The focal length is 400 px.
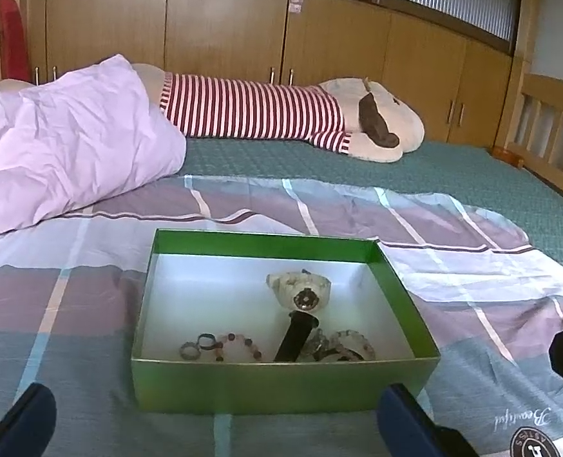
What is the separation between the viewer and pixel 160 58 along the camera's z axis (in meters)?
1.124

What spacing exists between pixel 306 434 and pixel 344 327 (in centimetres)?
15.7

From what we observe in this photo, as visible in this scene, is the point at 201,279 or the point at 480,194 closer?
the point at 201,279

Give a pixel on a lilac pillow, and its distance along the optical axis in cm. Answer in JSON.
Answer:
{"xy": [35, 149], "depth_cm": 53.2}

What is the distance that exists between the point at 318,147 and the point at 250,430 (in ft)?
2.885

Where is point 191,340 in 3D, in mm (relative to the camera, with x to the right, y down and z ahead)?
(-92, 116, 392)

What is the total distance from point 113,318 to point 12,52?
3.135ft

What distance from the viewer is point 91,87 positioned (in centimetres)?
67.6

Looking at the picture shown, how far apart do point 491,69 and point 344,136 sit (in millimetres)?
939

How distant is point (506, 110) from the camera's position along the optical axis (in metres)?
1.518

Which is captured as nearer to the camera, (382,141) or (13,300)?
(13,300)

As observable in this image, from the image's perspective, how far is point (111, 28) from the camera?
103.1 centimetres

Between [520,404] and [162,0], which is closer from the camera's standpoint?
[520,404]

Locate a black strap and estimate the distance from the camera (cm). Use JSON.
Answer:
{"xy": [295, 338], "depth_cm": 38.5}

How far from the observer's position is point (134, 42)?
107.4 centimetres

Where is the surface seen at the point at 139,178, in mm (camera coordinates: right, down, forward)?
(-251, -94, 675)

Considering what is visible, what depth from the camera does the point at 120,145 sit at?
633 millimetres

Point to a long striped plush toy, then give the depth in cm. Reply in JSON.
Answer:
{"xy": [279, 113], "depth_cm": 106.2}

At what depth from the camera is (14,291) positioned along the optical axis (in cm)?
40.2

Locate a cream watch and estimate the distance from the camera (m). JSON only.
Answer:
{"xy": [302, 290], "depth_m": 0.444}

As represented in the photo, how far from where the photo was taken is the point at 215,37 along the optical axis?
1.141 m

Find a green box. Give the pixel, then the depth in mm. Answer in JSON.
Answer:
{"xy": [267, 390], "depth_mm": 308}
